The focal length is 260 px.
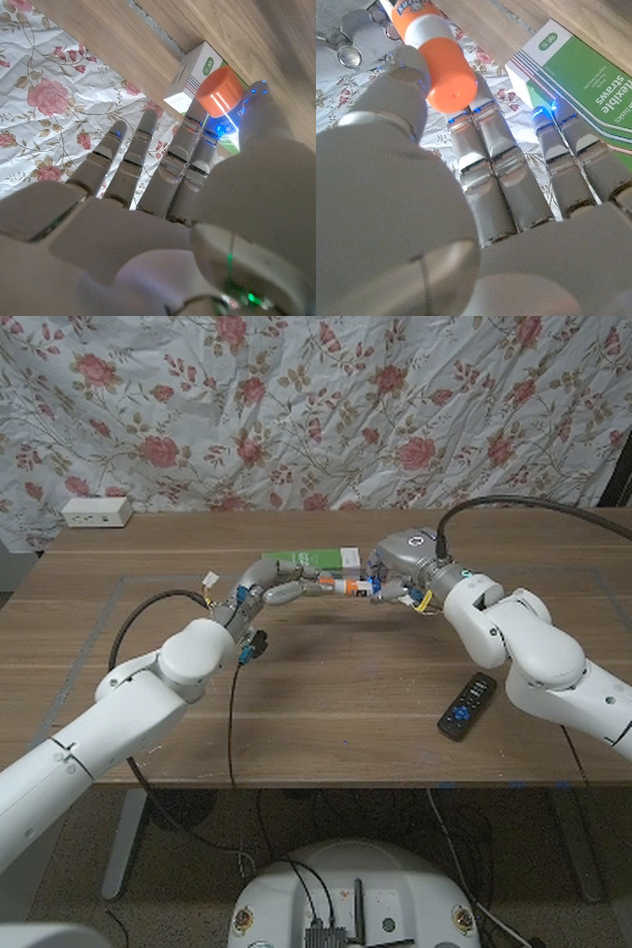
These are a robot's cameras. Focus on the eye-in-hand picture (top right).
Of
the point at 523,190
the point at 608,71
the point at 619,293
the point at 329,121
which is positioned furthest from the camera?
the point at 329,121

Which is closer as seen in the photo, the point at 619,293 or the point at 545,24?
the point at 619,293

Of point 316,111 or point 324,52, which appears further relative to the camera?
point 316,111

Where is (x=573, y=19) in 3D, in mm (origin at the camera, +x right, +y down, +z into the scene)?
(100, -128, 242)

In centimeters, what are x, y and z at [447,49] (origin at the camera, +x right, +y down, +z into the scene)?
(-1.2, -5.2, 14.1)

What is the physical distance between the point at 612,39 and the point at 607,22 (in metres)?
0.016

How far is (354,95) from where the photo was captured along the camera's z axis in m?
0.807

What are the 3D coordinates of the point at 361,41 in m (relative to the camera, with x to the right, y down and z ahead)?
(-0.070, -0.070, 0.190)

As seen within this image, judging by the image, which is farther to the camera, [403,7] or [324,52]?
[324,52]

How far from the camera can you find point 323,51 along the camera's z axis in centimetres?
18.6

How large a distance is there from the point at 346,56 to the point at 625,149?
0.726ft

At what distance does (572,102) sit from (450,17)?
0.585 m

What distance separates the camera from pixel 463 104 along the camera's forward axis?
0.459 feet

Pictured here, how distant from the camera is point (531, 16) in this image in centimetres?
31.3

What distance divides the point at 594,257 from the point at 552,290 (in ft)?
0.043

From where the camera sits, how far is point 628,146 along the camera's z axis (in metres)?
0.206

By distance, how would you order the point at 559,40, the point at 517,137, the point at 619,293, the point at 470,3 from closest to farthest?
the point at 619,293 < the point at 559,40 < the point at 470,3 < the point at 517,137

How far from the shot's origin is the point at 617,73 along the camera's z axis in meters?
0.226

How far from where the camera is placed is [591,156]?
10.8 centimetres

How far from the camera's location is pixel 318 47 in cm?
18.6

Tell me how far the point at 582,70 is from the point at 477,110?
0.157 meters

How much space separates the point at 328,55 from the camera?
0.187 m

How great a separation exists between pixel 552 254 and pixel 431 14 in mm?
146
